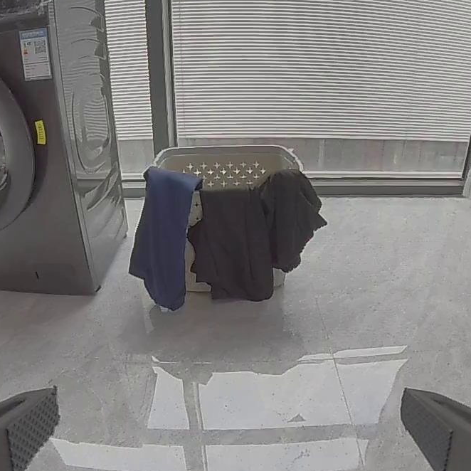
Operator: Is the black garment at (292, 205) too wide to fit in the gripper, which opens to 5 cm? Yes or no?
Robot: yes
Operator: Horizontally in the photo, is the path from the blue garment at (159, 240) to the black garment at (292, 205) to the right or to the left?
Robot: right
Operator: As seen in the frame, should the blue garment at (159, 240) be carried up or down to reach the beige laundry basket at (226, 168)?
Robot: up
